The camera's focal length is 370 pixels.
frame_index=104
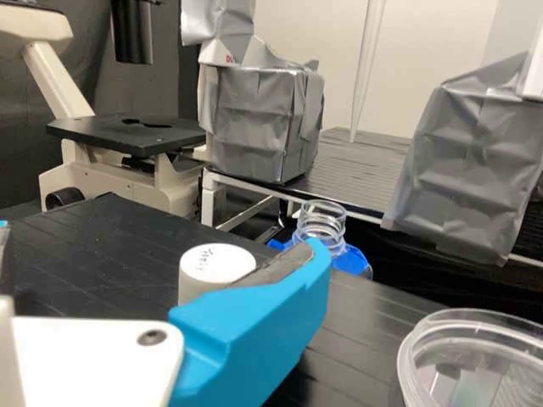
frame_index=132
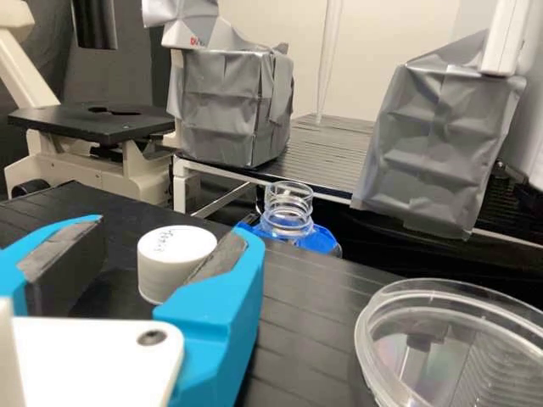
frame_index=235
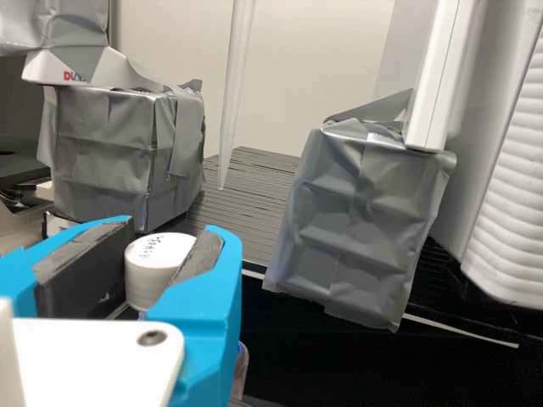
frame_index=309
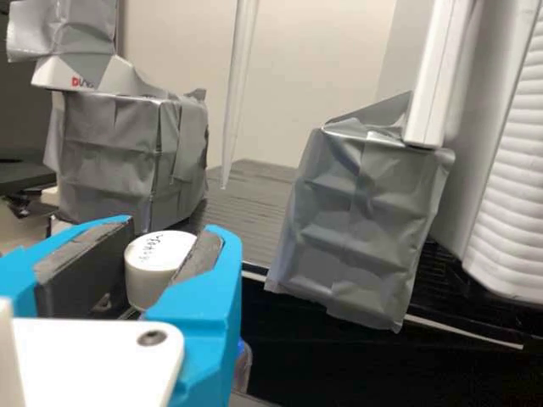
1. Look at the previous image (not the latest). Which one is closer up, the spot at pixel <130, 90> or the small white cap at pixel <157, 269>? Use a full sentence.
Between the spot at pixel <130, 90> and the small white cap at pixel <157, 269>, the lens is nearest to the small white cap at pixel <157, 269>.
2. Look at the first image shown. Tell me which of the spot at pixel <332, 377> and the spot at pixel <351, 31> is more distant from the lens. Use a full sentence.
Of the pair the spot at pixel <332, 377> and the spot at pixel <351, 31>, the one farther out is the spot at pixel <351, 31>.
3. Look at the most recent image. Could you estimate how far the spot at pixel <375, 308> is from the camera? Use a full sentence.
The image puts the spot at pixel <375, 308> at a depth of 24.7 cm.
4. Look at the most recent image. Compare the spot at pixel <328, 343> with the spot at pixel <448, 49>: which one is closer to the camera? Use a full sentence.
Out of the spot at pixel <328, 343> and the spot at pixel <448, 49>, closest to the camera is the spot at pixel <448, 49>.
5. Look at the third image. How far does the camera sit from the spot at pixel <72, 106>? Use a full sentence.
The z-distance from the camera to the spot at pixel <72, 106> is 29.3 cm.
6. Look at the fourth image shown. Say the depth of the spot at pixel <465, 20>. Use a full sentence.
The z-distance from the camera to the spot at pixel <465, 20> is 19.9 cm.
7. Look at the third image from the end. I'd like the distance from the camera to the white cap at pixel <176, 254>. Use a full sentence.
The camera sees the white cap at pixel <176, 254> at a depth of 17.1 cm.
